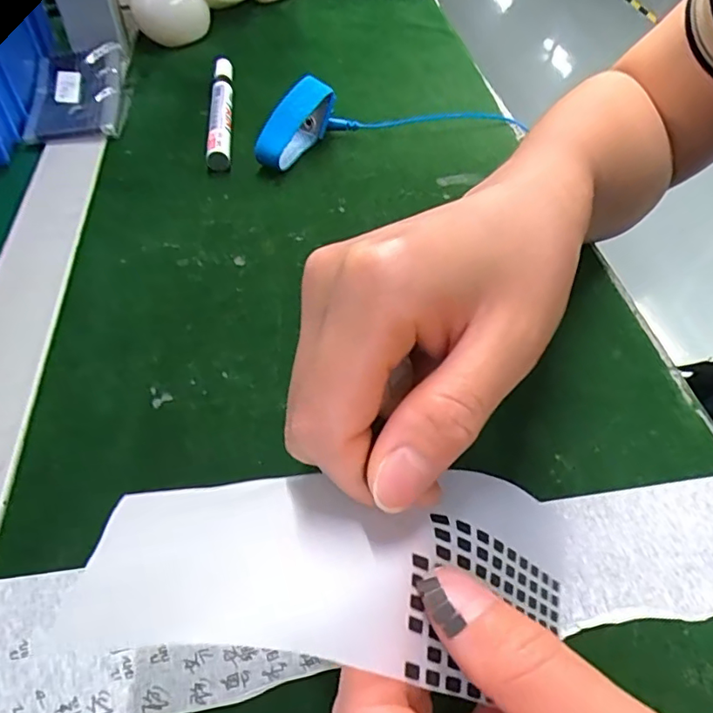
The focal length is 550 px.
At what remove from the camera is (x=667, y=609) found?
7.64 inches

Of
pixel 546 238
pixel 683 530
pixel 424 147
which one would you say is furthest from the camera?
pixel 424 147

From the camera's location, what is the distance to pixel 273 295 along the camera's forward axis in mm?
290

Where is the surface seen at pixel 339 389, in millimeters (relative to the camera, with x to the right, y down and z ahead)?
(-4, 8, 136)

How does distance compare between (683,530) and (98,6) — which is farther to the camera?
(98,6)

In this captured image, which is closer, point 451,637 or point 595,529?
point 451,637

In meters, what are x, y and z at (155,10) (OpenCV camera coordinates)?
(-0.172, -0.297, 0.472)

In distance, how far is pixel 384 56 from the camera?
0.48 m

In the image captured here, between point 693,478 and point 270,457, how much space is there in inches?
6.89

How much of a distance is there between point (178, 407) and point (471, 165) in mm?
258

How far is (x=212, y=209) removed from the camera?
0.34 meters

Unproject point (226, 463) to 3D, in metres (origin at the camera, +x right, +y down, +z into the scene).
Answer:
(-0.054, 0.045, 0.230)

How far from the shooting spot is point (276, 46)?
50.3cm

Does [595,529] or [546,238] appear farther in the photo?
[595,529]

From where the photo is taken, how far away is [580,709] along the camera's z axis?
0.358 ft

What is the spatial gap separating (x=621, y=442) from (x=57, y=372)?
0.26 meters

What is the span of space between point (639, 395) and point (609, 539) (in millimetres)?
75

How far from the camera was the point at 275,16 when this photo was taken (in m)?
0.54

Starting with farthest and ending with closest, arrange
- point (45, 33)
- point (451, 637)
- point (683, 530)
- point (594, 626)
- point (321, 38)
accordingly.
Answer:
1. point (321, 38)
2. point (45, 33)
3. point (683, 530)
4. point (594, 626)
5. point (451, 637)

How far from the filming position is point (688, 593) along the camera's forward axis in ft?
0.65

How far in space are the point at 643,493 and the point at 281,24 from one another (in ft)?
1.71

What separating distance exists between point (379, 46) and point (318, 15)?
4.21 inches

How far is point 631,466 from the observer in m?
0.23
